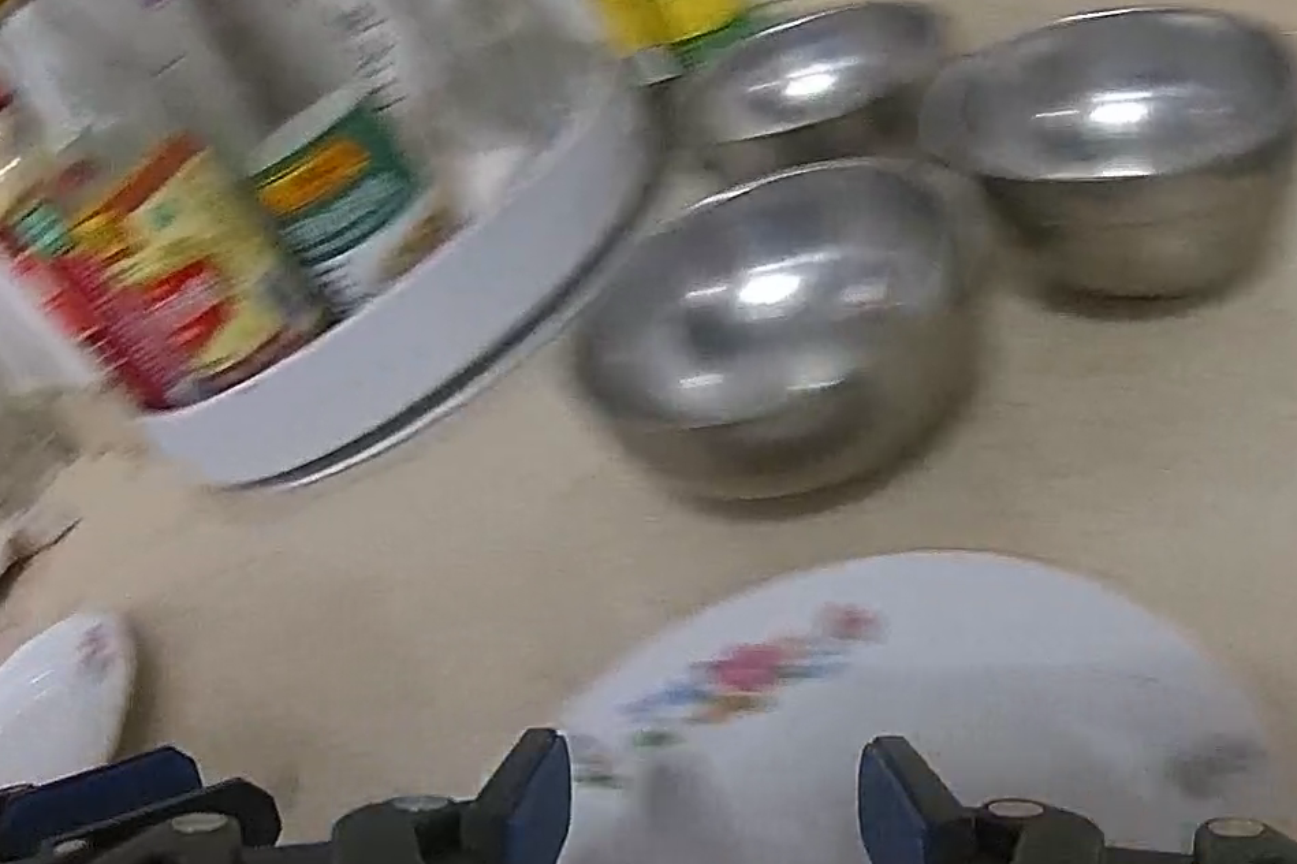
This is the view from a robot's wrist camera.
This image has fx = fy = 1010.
In the image, to move the steel bowl seen at (771, 345) to the top bowl seen at (786, 73), is the direction down or up? -> Up.
Does the steel bowl seen at (771, 345) have a width smaller than 4 centimeters? (yes/no) -> No.
